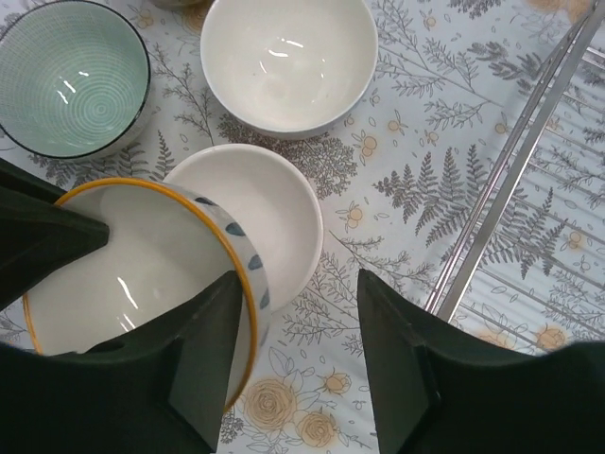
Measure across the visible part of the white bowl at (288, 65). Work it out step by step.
Physical size ≈ 11.2 cm
Opposite edges: (203, 69), (373, 69)
Apparent size = 373 − 203 = 170 px
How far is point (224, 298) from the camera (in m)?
0.112
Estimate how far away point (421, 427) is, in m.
0.064
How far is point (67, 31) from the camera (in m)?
0.267
